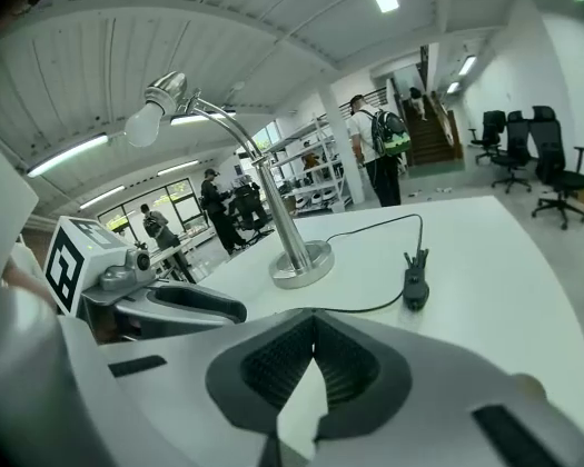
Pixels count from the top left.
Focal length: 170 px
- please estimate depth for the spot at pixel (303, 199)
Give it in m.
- Approximately 4.04 m.
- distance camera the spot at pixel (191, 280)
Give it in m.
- Approximately 2.02 m.
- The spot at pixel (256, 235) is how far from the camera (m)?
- Approximately 3.48 m.
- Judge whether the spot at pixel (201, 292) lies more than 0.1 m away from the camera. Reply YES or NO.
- YES.
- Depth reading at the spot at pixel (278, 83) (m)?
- Approximately 2.65 m.
